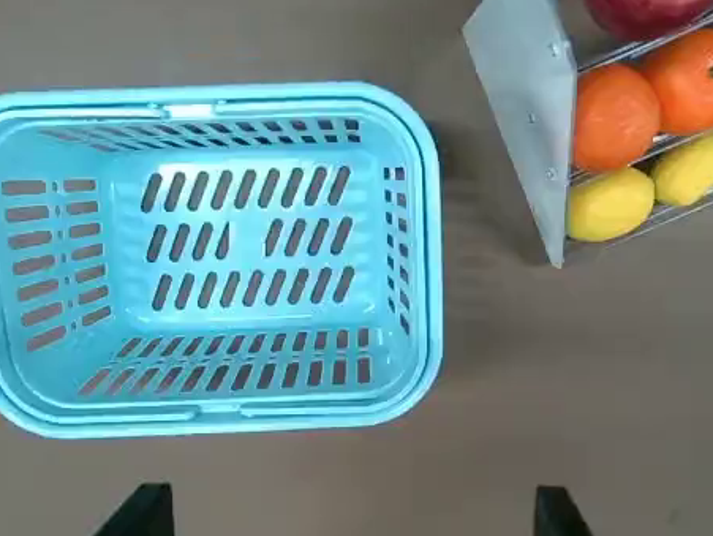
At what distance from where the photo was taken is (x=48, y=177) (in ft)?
1.60

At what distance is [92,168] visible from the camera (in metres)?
0.55

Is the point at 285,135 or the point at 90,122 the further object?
the point at 285,135

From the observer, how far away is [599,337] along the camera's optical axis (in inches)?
23.77

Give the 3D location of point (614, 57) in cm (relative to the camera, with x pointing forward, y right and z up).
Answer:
(41.5, 17.6, 14.4)

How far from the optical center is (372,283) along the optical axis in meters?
0.59

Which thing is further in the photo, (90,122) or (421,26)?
(421,26)

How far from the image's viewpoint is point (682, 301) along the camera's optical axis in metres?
0.60

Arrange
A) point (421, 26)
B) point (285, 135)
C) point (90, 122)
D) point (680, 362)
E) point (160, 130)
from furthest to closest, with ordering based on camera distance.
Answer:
1. point (680, 362)
2. point (421, 26)
3. point (285, 135)
4. point (160, 130)
5. point (90, 122)

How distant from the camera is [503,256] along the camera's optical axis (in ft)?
1.95

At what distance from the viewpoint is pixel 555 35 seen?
362 millimetres

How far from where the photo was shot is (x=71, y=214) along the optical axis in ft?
1.73

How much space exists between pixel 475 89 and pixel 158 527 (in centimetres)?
51.4

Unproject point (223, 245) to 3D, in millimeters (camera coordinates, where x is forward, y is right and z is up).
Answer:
(594, -126, 21)

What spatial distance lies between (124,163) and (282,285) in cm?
18.1

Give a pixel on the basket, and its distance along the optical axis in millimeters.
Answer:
(427, 249), 415 millimeters

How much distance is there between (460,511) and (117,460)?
1.177ft

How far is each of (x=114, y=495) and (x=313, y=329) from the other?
278 millimetres

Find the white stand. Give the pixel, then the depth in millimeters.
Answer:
[520,114], 492 millimeters
